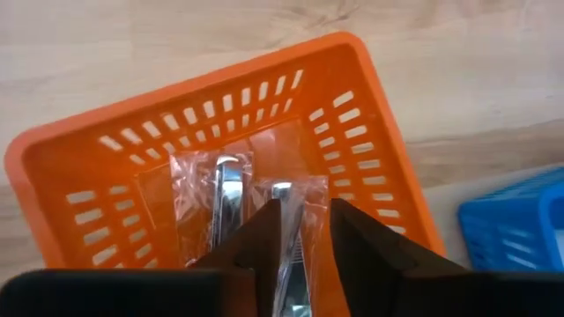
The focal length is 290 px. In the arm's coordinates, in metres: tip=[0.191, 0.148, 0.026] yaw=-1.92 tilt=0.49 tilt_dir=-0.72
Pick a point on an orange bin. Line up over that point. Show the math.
Orange bin: at (370, 132)
Going straight down, the gripper lands at: (288, 206)
Error right in the picture ≈ 0.022 m
Error up in the picture ≈ 0.029 m
Picture right, in the arm's axes = (cos(yaw), sin(yaw)) = (cos(-1.92), sin(-1.92)) = (-0.342, -0.940)
Picture up, in the arm's axes = (-sin(yaw), cos(yaw)) = (0.940, -0.342)
Move = error right · picture right + error up · picture up = 0.022 · (-0.342, -0.940) + 0.029 · (0.940, -0.342) = (0.020, -0.031) m
Target = tip + move = (0.191, 0.148) + (0.020, -0.031) = (0.211, 0.117) m
Distance to move = √(0.020² + (-0.031)²) = 0.037 m
Already lined up (within 0.02 m)? 0.037 ≥ 0.02, so no
